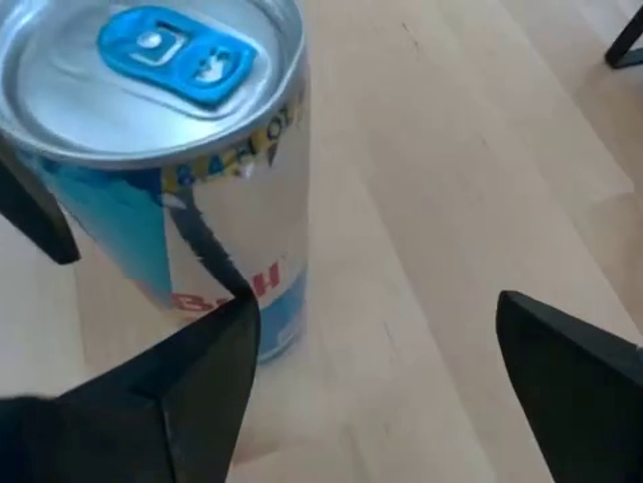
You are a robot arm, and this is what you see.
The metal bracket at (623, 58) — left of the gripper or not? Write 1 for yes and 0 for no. 0
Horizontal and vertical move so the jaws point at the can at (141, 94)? left 4.4 centimetres and up 5.3 centimetres
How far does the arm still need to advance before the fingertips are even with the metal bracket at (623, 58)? 20.2 centimetres
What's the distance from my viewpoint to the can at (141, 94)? 7.5 centimetres
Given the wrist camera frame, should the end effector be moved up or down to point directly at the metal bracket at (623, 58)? up
